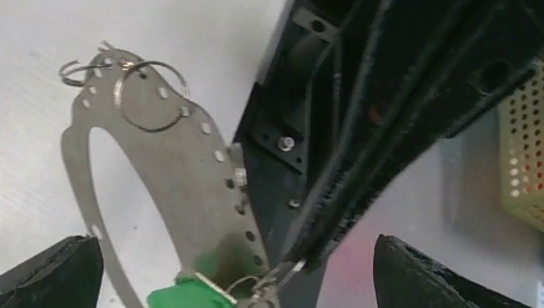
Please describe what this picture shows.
The picture shows a close view of a flat, perforated grey metal piece with wire rings and a green object at its lower end, beside dark mechanical parts, above a pale surface with part of a perforated yellowish container at the right edge.

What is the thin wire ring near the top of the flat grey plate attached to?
The flat grey plate

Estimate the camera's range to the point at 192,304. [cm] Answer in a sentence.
The distance from the camera to the point at 192,304 is 19.4 cm.

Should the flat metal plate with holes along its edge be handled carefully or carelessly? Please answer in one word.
Carefully

